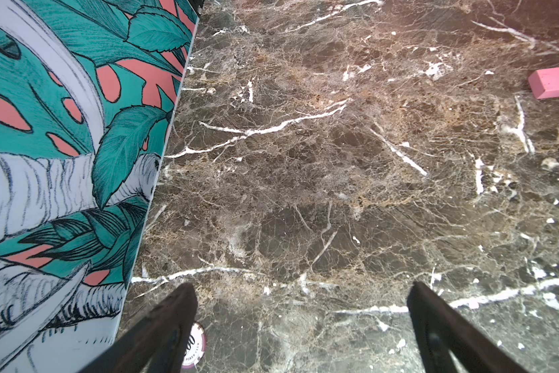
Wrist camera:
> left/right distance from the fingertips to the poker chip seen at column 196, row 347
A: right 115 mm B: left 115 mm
B
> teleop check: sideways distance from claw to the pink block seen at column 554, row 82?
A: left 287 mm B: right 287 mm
B
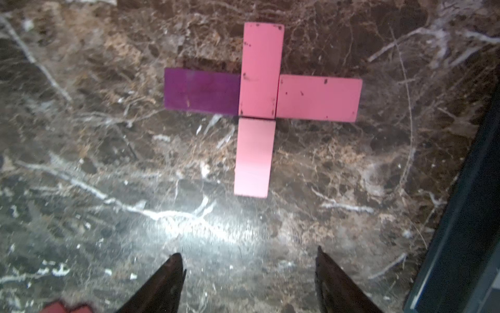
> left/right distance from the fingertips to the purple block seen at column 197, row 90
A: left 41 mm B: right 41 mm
A
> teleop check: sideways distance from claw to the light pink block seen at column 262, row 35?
right 10 mm
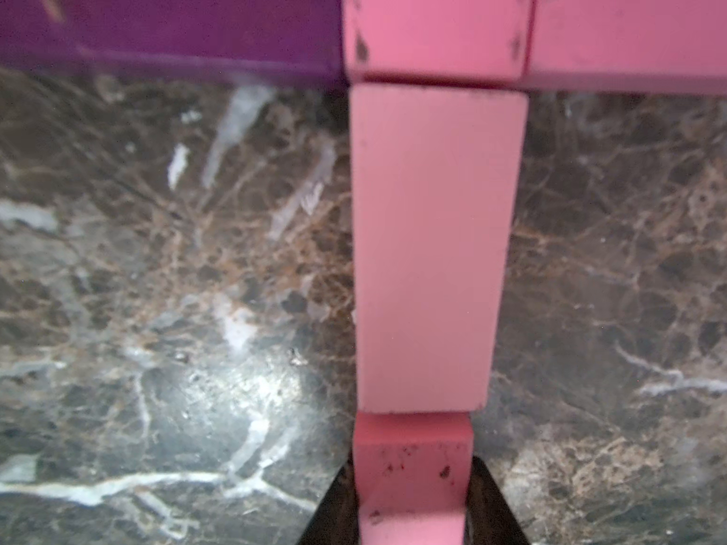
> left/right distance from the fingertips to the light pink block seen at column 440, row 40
right 4 mm
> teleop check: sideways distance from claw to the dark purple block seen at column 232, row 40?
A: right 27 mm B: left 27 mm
B
